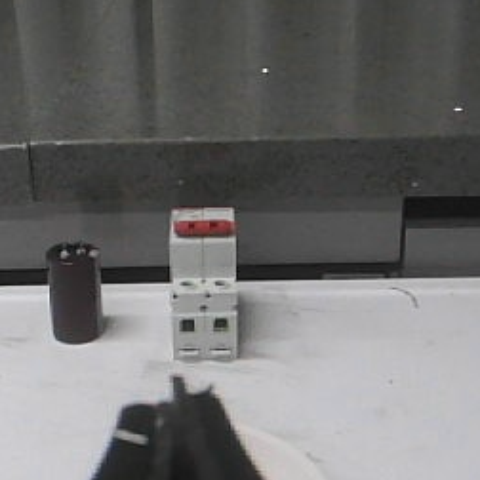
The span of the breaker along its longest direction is 3.2 inches.
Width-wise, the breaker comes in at 1.3 inches.
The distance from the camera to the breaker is 19.4 inches.
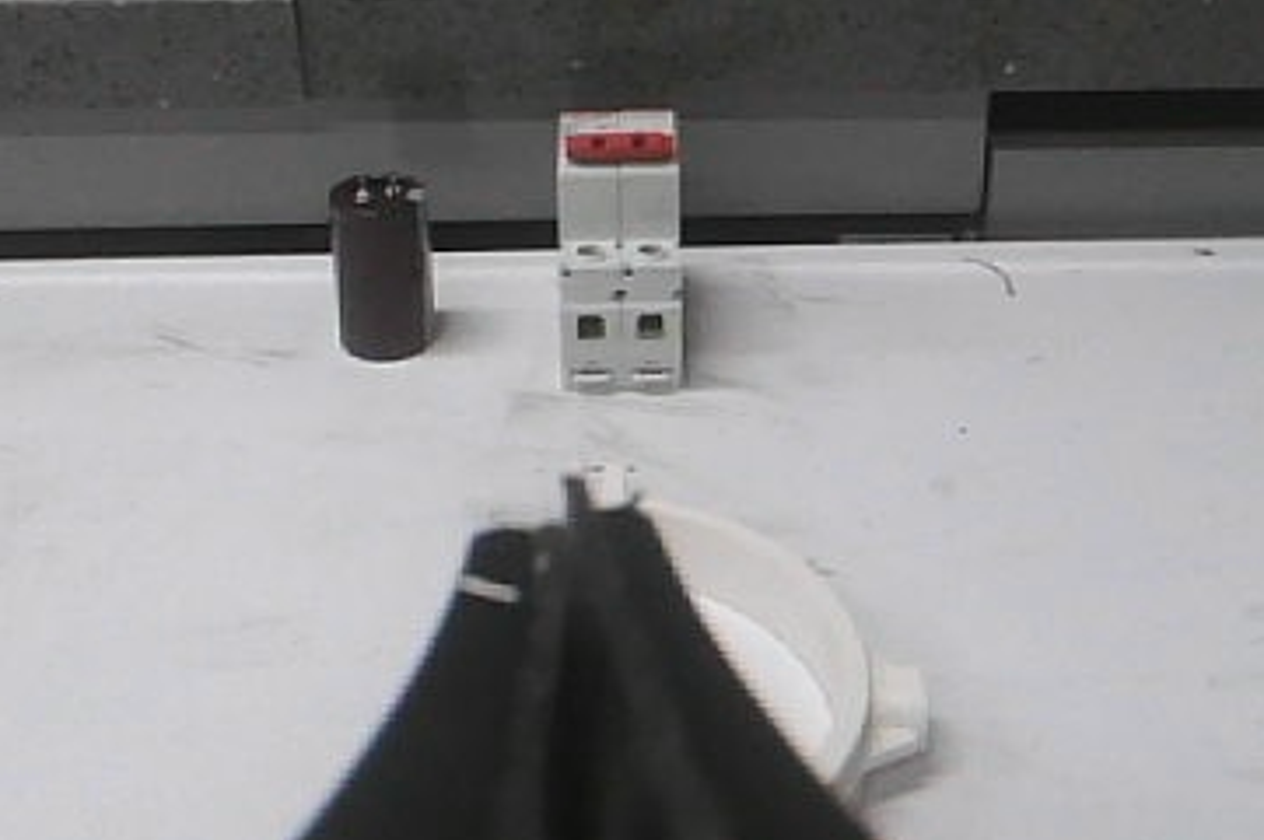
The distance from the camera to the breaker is 19.5 inches.
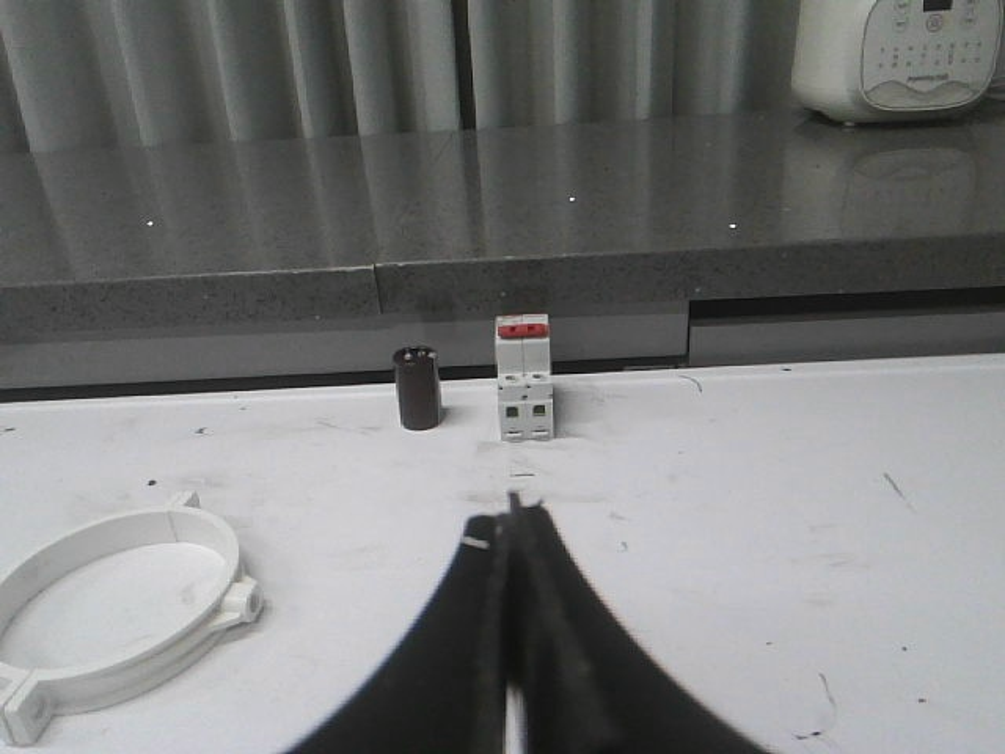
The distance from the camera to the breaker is 19.3 inches.
